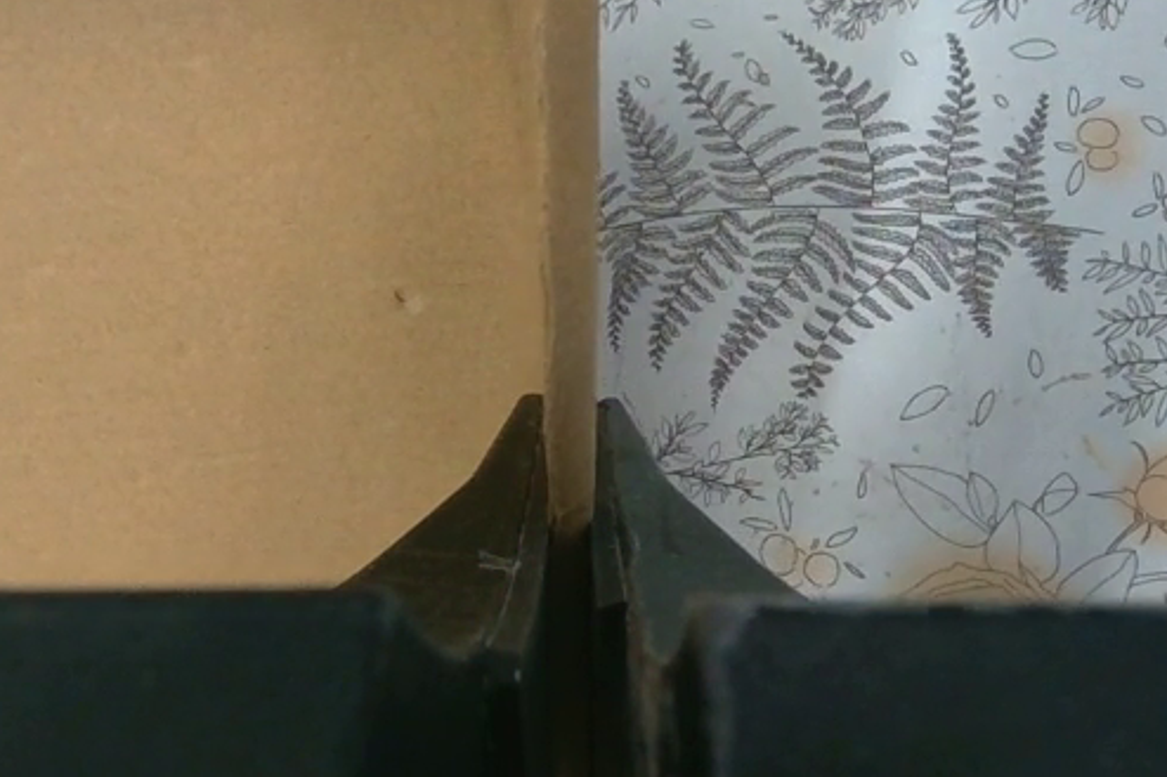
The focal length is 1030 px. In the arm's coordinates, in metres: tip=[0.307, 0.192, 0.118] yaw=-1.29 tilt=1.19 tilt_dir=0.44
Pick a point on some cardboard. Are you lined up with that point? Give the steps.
Cardboard: pixel (86, 24)
Spot straight below the gripper: (749, 494)
Offset right in the picture ≈ -0.055 m
Offset up in the picture ≈ 0.052 m
Picture right, in the arm's axes = (cos(yaw), sin(yaw)) = (cos(-1.29), sin(-1.29)) = (0.277, -0.961)
Picture up, in the arm's axes = (-sin(yaw), cos(yaw)) = (0.961, 0.277)
Move = offset right × picture right + offset up × picture up = -0.055 × (0.277, -0.961) + 0.052 × (0.961, 0.277) = (0.035, 0.067) m
Target = tip + move = (0.307, 0.192) + (0.035, 0.067) = (0.342, 0.259) m
Distance to move = √(0.035² + 0.067²) = 0.076 m
Lined up (within 0.02 m)? 0.076 ≥ 0.02, so no
